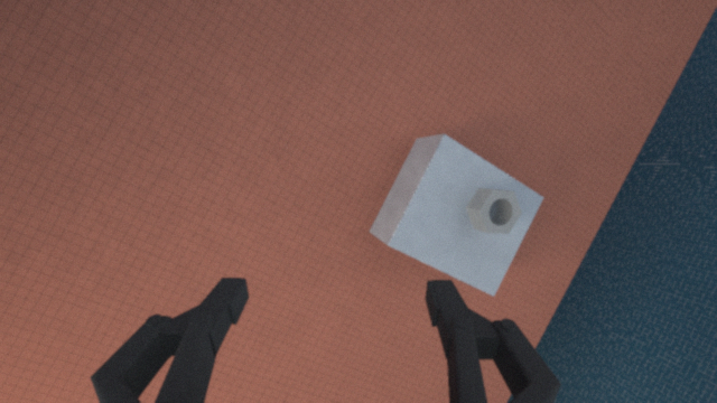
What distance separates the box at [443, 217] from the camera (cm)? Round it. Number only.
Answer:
29
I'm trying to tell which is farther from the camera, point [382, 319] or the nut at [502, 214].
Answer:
point [382, 319]
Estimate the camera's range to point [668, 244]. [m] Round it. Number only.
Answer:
0.59
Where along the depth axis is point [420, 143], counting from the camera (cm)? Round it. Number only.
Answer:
32
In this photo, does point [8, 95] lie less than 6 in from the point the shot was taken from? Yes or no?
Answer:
No
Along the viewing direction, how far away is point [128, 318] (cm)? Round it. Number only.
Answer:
28
